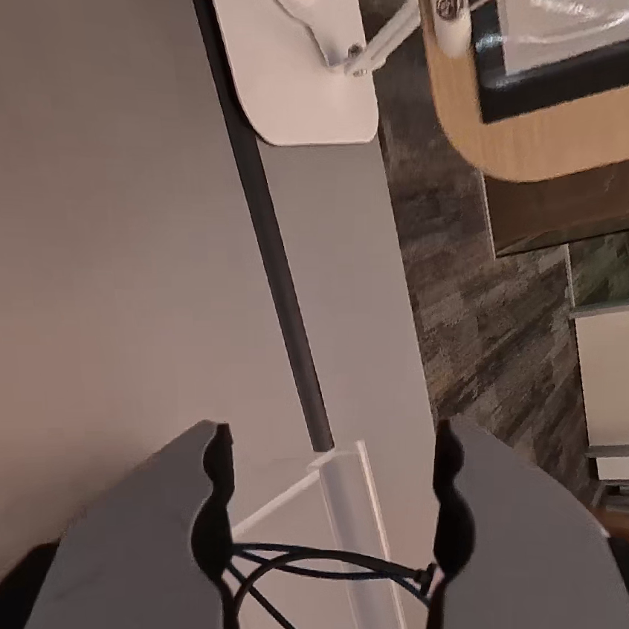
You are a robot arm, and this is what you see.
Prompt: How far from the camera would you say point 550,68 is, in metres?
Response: Close to 0.306 m.

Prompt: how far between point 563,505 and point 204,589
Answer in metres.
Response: Close to 0.060 m.

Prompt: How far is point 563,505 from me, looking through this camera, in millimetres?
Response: About 93 mm.

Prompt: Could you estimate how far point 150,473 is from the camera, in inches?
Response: Depth: 4.1 in.

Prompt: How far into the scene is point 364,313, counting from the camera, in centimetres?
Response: 47.4 cm, roughly.

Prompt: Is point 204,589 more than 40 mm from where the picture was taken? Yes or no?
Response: yes

